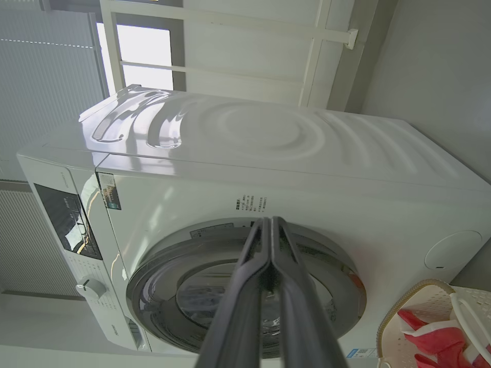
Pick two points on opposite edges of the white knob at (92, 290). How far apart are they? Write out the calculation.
Actual span ≈ 5.5 cm
Edge pixels: (80, 280), (100, 296)
Span in pixels = sqrt((100 - 80)^2 + (296 - 280)^2) = 26 px
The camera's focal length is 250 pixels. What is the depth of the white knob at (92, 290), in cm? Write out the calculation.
Depth = focal length * actual span / span in pixels = 250 * 5.5 / 26 = 52.9 cm
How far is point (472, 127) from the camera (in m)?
0.579
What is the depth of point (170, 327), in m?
0.553
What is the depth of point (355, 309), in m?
0.492
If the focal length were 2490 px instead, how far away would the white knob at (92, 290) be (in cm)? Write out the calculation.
Depth = focal length * actual span / span in pixels = 2490 * 5.5 / 26 = 526.7 cm
